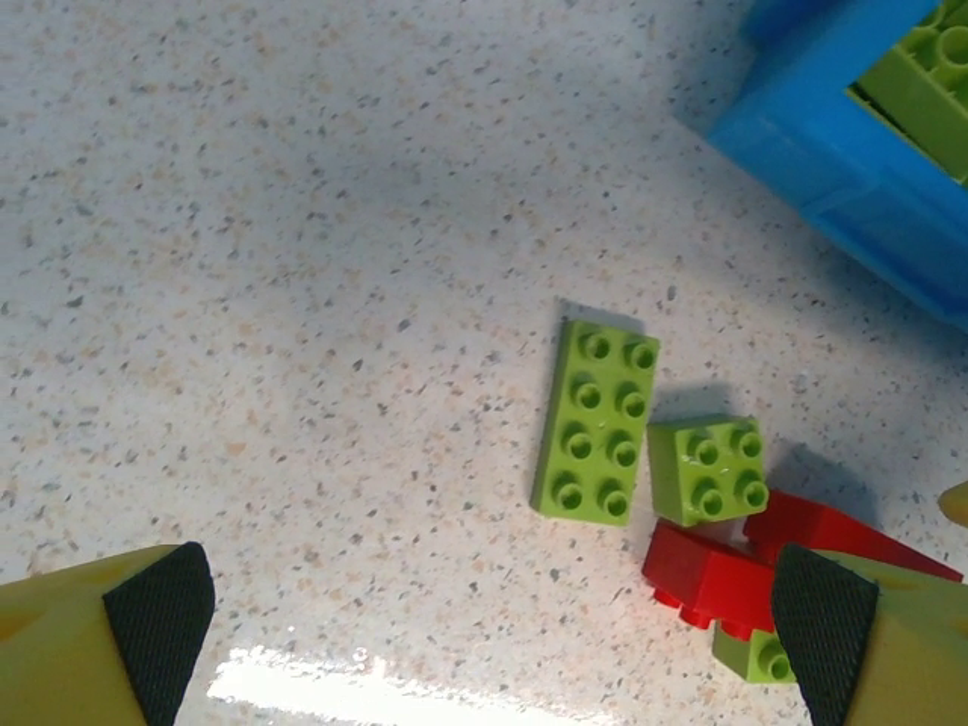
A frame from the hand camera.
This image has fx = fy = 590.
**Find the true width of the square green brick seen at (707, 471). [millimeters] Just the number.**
36

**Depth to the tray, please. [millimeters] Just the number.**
165

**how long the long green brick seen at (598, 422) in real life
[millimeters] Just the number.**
63

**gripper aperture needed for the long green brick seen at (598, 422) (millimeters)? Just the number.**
33

